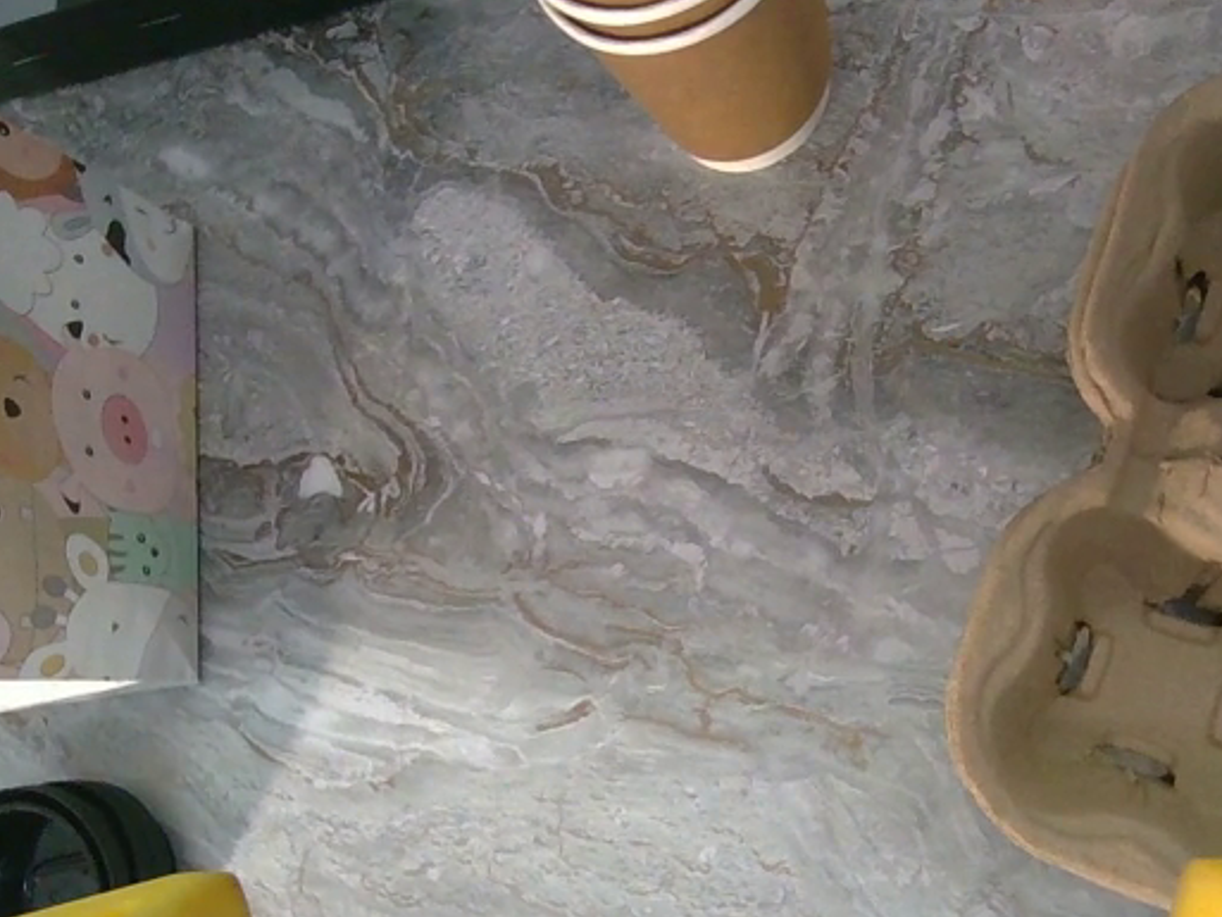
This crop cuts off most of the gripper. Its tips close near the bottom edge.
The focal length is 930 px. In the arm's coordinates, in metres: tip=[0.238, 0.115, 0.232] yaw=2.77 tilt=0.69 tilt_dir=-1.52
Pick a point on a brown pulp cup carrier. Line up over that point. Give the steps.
Brown pulp cup carrier: at (1206, 668)
Spot straight below the gripper: (929, 784)
Error right in the image ~ 0.080 m
Error up in the image ~ 0.033 m
Image right, in the arm's axes = (cos(yaw), sin(yaw)) = (cos(2.77), sin(2.77)) = (-0.932, 0.363)
Image up, in the arm's axes = (-sin(yaw), cos(yaw)) = (-0.363, -0.932)
Move = error right * image right + error up * image up = 0.080 * (-0.932, 0.363) + 0.033 * (-0.363, -0.932) = (-0.087, -0.002) m
New position = tip + move = (0.238, 0.115) + (-0.087, -0.002) = (0.151, 0.113) m
Distance to move = sqrt((-0.087)**2 + (-0.002)**2) = 0.087 m
Lined up to begin with (within 0.02 m)? 0.087 >= 0.02, so no
